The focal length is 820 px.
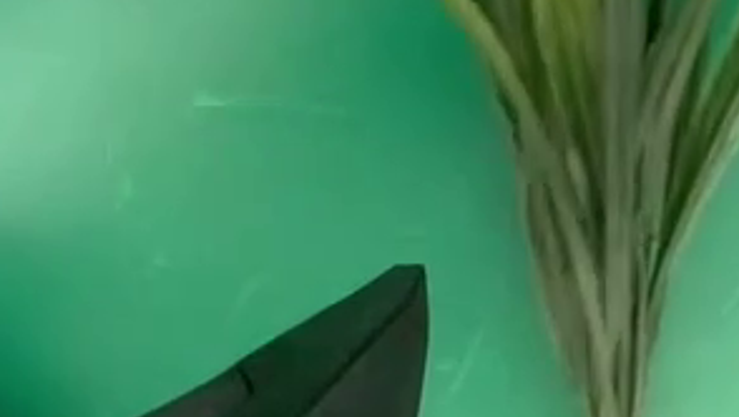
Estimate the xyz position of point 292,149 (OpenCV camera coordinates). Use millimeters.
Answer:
(-13, -11, 147)

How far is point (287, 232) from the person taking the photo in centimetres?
15.5

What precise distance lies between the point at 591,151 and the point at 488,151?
23 mm

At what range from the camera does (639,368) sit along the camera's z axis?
0.14 meters

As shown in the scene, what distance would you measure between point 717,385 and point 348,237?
77 mm

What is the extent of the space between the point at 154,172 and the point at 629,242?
85mm

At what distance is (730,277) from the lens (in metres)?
0.14

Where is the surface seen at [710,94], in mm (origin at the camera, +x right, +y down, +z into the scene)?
(54, -18, 122)

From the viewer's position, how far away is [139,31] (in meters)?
0.14

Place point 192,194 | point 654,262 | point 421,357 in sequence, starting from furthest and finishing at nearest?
point 192,194
point 654,262
point 421,357

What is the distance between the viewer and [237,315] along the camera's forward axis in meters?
0.16

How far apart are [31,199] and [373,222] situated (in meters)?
0.06

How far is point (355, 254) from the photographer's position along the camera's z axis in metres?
0.15

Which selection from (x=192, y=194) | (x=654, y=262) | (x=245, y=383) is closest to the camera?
(x=245, y=383)

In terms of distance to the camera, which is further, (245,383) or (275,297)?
(275,297)

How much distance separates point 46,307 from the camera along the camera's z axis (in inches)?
6.78

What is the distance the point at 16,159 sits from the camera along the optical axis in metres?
0.16

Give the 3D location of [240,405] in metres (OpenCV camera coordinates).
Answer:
(-0.011, 0.017, 0.074)

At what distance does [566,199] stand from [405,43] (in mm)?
37

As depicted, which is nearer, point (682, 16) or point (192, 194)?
point (682, 16)

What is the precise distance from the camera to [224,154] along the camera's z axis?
151 millimetres

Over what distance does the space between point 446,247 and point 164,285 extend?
0.06 meters
